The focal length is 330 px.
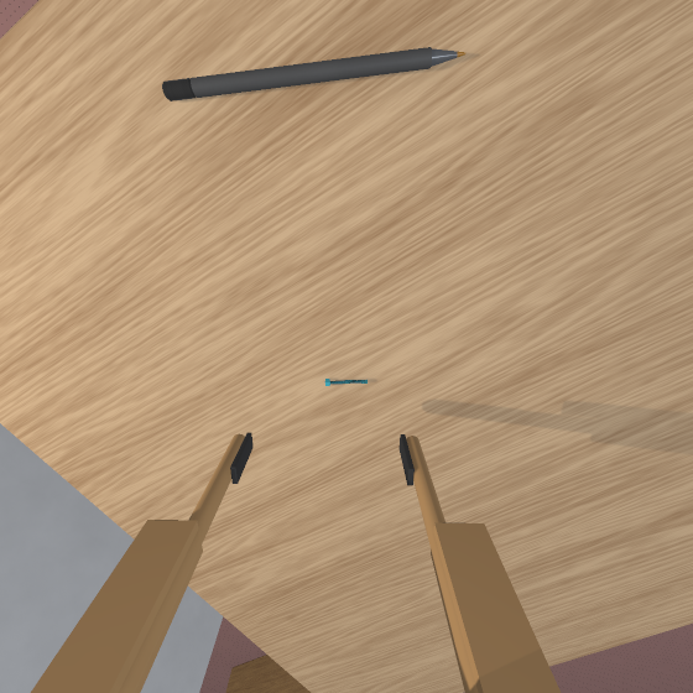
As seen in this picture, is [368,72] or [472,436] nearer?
[368,72]

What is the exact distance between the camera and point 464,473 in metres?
0.246

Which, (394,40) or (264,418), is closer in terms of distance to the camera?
(394,40)

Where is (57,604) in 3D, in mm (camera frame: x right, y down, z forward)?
(-374, 334, 430)

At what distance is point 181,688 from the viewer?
506mm

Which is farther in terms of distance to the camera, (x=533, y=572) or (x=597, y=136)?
(x=533, y=572)

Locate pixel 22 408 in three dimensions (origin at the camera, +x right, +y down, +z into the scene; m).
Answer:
(-0.222, 0.043, 0.228)

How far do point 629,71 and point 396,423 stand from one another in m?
0.222

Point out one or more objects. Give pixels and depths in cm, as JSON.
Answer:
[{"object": "pen", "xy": [307, 73], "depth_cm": 15.3}, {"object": "bolt", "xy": [344, 381], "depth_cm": 21.5}]

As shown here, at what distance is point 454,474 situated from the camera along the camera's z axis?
24.7 cm

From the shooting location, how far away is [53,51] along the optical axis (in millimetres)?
156

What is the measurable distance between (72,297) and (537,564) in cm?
39.9

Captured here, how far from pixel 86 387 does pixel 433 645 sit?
38.3 centimetres

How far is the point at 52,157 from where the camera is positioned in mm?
173

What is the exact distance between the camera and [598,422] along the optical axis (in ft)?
0.753

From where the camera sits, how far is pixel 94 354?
0.699 feet

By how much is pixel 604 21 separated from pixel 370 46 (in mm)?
107

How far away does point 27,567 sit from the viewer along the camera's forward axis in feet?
1.386
